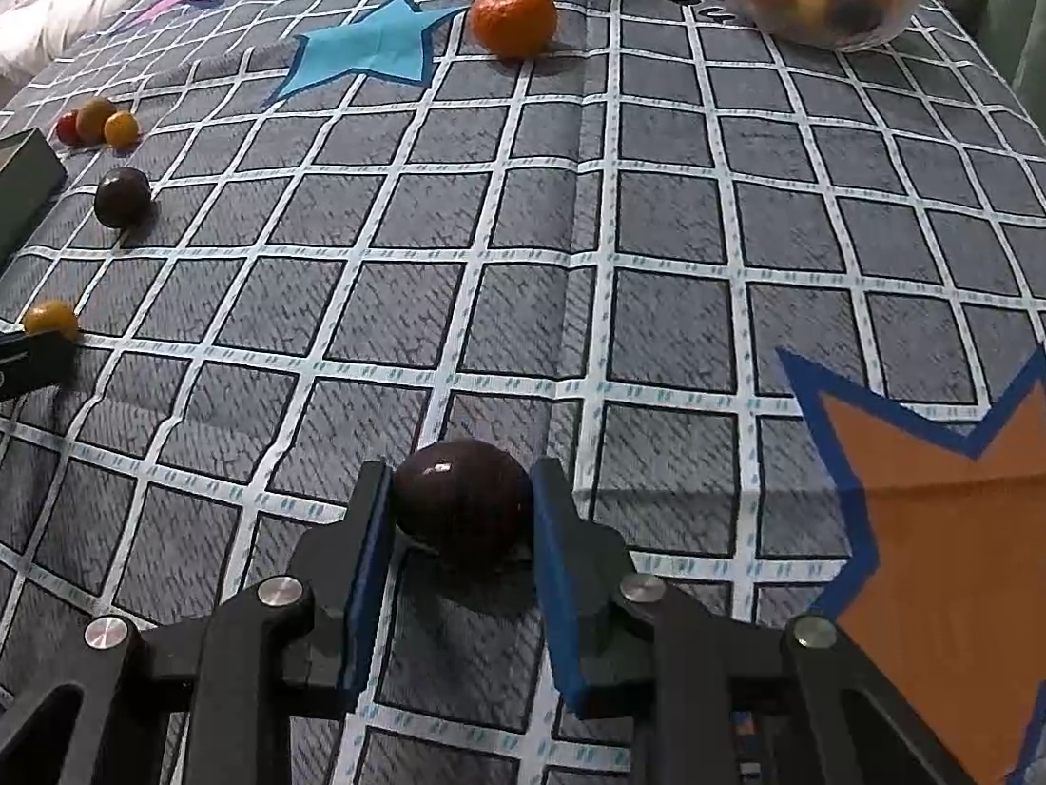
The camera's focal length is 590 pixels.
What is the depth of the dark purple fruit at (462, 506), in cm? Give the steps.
Physical size ≈ 2.5 cm
Opposite edges: (426, 548), (510, 453)
Size in the image = √((510 - 426)² + (548 - 453)²) = 127 px
Distance = focal length · physical size / size in the image = 590 · 2.5 / 127 = 11.6 cm
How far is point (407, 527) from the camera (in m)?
0.111
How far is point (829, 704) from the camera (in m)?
0.049
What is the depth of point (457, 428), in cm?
14.3
